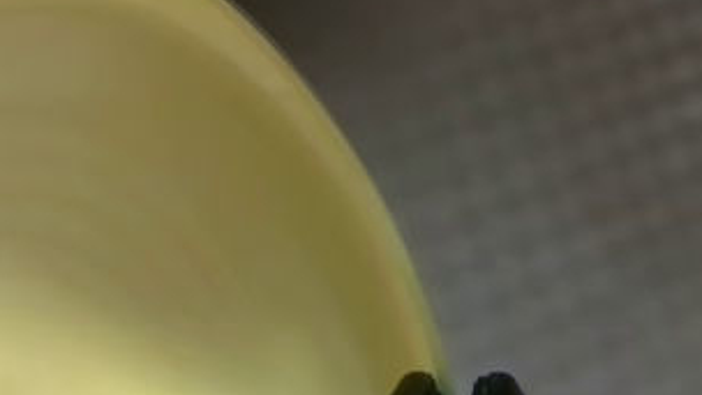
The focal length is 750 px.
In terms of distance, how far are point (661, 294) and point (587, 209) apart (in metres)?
0.050

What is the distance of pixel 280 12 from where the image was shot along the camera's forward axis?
0.292m

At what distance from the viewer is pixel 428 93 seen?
0.982 ft

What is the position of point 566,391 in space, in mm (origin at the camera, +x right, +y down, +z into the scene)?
(89, 80, 305)

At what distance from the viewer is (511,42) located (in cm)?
30.5

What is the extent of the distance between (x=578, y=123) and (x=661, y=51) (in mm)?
53

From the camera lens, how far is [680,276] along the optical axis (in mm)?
314

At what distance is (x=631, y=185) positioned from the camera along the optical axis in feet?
1.022

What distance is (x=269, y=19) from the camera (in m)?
0.291

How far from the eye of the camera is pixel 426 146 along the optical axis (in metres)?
0.299

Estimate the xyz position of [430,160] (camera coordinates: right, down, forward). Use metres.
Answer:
(0.033, -0.015, 0.299)

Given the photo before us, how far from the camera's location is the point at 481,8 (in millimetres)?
303

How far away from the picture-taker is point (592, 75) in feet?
1.017

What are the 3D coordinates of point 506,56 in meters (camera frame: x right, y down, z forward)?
(0.065, -0.059, 0.304)
